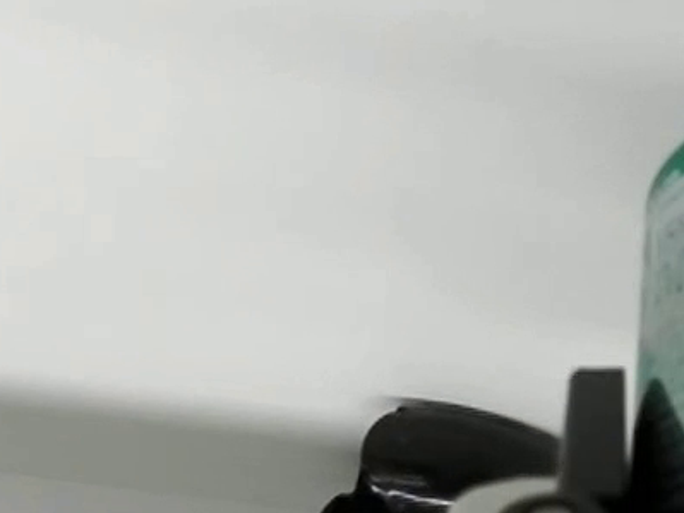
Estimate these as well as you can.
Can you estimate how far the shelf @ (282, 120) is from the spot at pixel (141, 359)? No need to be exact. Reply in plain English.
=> roughly 5 in
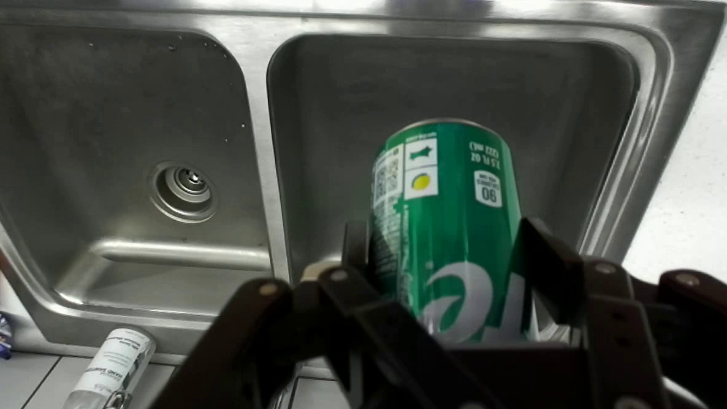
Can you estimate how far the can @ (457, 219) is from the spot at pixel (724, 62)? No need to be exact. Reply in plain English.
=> roughly 16 in
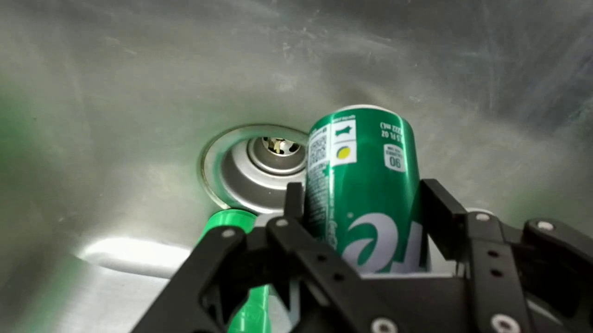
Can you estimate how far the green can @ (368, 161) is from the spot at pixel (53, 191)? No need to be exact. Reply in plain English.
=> roughly 10 in
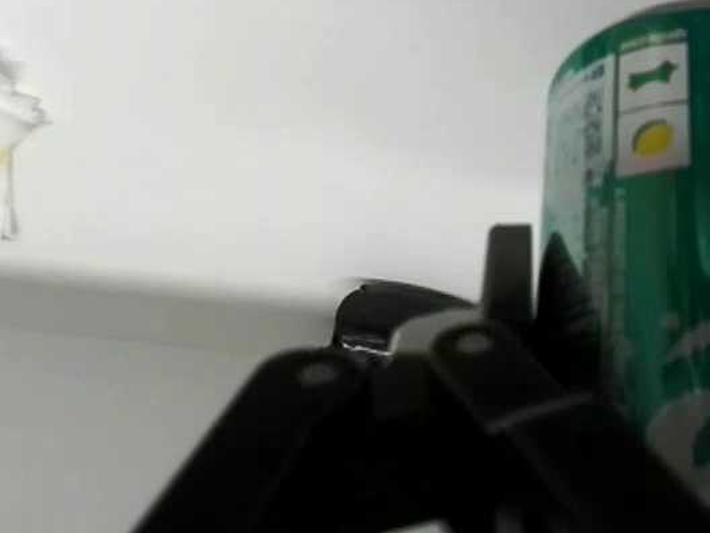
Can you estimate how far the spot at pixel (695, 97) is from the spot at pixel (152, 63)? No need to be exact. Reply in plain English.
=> roughly 7 in
